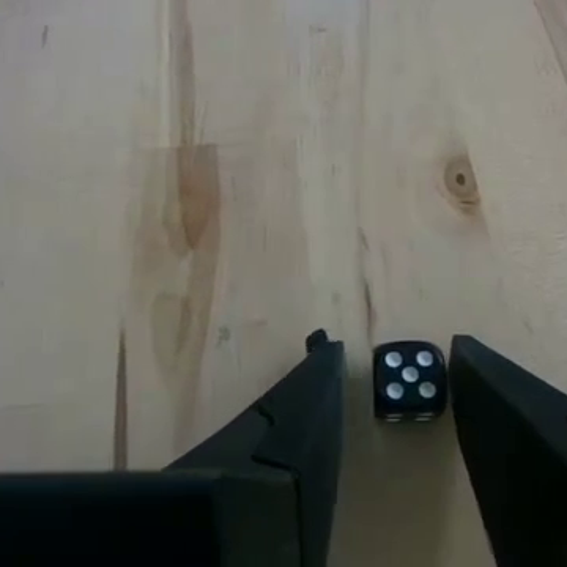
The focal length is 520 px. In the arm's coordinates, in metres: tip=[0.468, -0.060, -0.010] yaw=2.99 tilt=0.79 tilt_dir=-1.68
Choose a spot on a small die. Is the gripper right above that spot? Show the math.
Small die: pixel (410, 378)
Going straight down, the gripper lands at: (410, 367)
Offset right in the picture ≈ 0.000 m
Offset up in the picture ≈ -0.003 m
Picture right, in the arm's axes = (cos(yaw), sin(yaw)) = (cos(2.99), sin(2.99)) = (-0.989, 0.151)
Picture up, in the arm's axes = (-sin(yaw), cos(yaw)) = (-0.151, -0.989)
Move = offset right * picture right + offset up * picture up = 0.000 * (-0.989, 0.151) + (-0.003) * (-0.151, -0.989) = (0.000, 0.003) m
New position = tip + move = (0.468, -0.060) + (0.000, 0.003) = (0.468, -0.057) m
Length of the move = sqrt(0.000^2 + 0.003^2) = 0.003 m
Lined up (within 0.02 m)? 0.003 < 0.02, so yes
